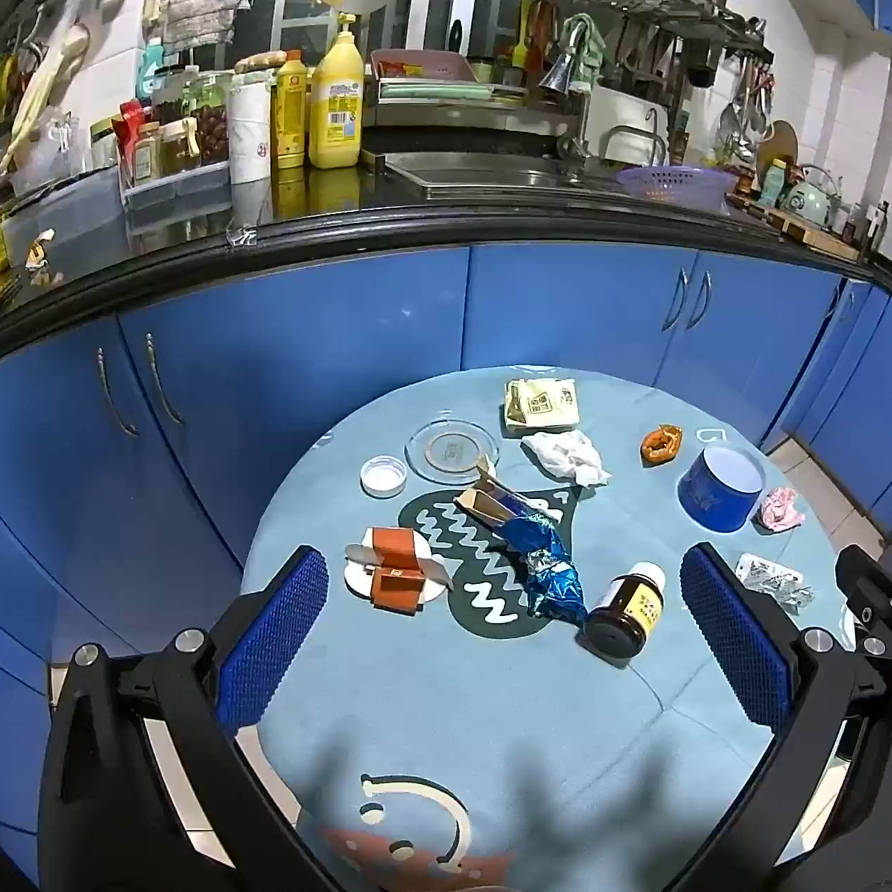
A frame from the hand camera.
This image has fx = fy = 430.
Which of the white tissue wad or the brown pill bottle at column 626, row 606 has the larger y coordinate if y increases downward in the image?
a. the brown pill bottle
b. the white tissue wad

a. the brown pill bottle

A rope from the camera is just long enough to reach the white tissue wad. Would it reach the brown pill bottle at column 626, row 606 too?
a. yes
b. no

a. yes

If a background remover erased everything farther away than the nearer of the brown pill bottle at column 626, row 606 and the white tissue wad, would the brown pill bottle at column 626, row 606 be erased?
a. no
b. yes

a. no

